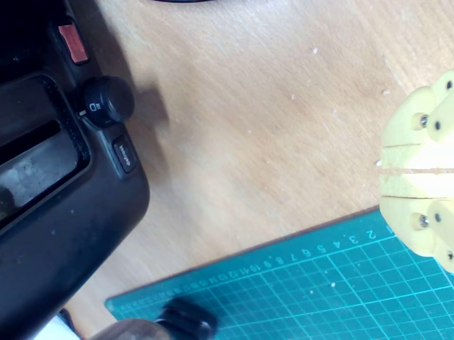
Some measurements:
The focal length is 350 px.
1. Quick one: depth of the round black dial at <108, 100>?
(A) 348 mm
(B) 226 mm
B
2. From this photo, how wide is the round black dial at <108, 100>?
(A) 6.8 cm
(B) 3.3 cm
B
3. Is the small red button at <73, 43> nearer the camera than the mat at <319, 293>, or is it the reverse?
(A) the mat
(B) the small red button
B
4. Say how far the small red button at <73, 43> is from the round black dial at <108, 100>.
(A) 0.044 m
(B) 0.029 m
A
